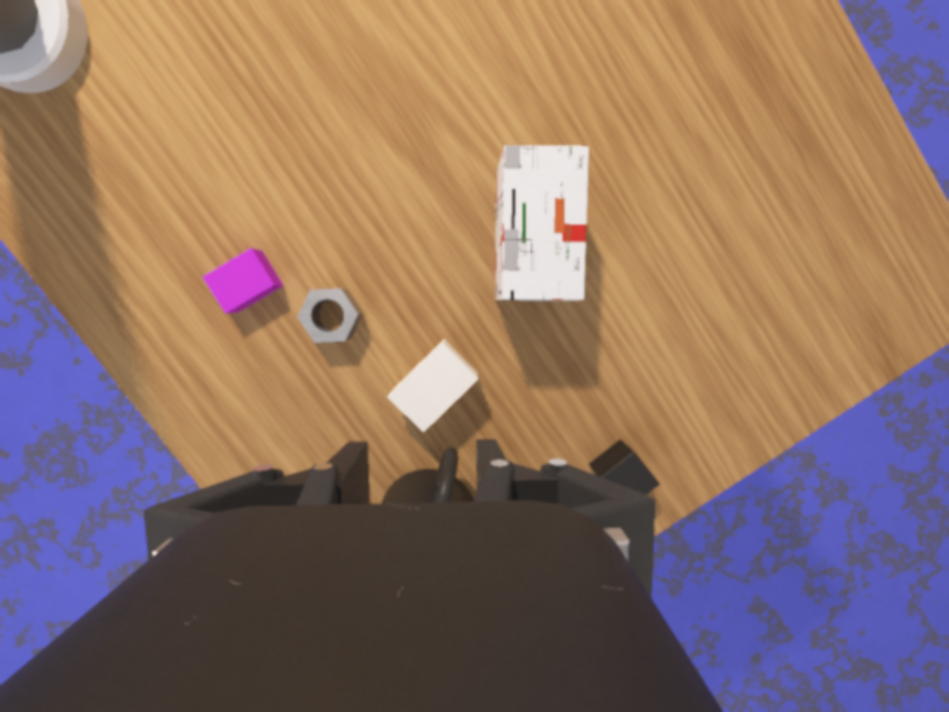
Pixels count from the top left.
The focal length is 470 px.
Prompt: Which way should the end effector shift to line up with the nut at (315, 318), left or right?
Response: left

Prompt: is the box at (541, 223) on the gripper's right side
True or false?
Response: true

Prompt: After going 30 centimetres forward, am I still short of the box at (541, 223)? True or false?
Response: false

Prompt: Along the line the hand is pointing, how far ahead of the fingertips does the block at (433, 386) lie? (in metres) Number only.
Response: 0.19

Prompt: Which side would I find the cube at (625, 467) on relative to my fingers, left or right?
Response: right

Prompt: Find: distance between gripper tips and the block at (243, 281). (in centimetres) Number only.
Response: 26

